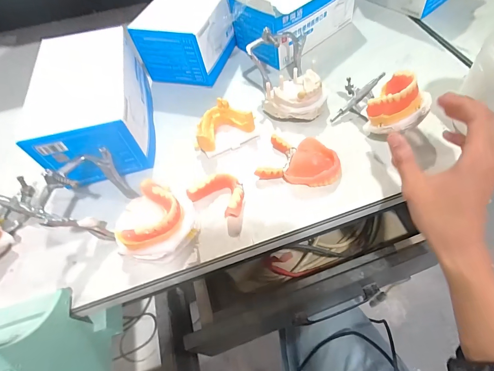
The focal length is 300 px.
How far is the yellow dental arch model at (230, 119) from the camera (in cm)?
37.4
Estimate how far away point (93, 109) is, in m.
0.328
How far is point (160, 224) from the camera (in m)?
0.278
